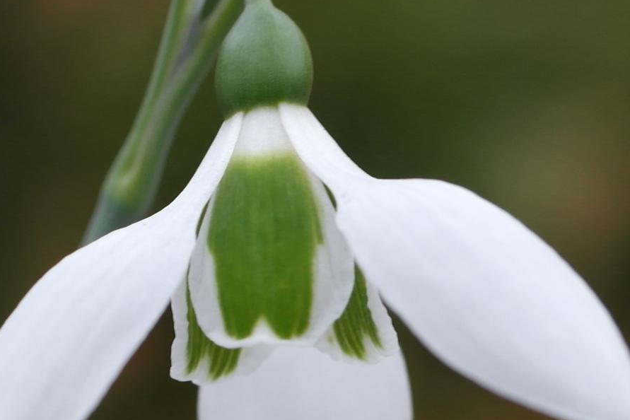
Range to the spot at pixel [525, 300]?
8.0 centimetres
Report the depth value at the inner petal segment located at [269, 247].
9.1 centimetres
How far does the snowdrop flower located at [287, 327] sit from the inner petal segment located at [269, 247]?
0.4 centimetres
